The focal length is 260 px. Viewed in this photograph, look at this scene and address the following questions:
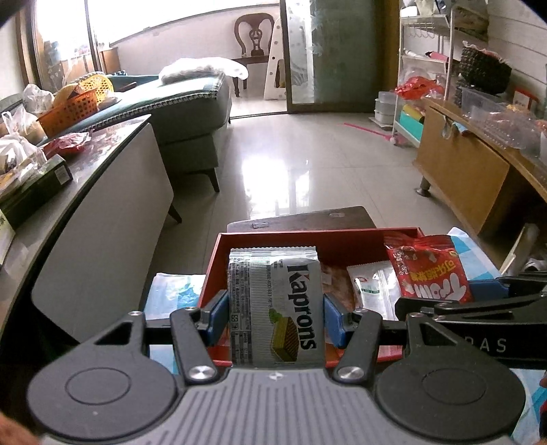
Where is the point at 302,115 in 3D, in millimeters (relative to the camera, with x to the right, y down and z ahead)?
(182, -844, 1590)

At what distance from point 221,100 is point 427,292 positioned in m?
0.853

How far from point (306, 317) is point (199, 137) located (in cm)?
79.0

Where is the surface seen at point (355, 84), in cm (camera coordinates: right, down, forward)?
(57.1, -110.6, 151.6)

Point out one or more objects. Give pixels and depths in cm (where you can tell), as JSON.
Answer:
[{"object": "red box", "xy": [307, 239]}, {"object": "silver wafer pack", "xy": [276, 308], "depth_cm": 13.3}, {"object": "clear white sachet", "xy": [372, 291]}, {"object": "brownish snack bag", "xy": [336, 284], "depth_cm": 30.8}]

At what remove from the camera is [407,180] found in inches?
37.88

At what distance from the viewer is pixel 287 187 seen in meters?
0.967

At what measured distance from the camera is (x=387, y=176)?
3.238 feet

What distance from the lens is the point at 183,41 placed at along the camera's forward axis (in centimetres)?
200.6

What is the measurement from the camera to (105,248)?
400mm

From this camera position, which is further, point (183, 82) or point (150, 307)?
point (183, 82)

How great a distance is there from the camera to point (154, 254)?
74.7cm

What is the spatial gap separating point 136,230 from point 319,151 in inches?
36.43

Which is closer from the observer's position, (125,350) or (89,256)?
(125,350)

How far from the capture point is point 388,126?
1.362 meters

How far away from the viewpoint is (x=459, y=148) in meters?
0.558

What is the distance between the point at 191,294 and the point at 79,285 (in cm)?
19.7

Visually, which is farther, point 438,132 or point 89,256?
point 438,132
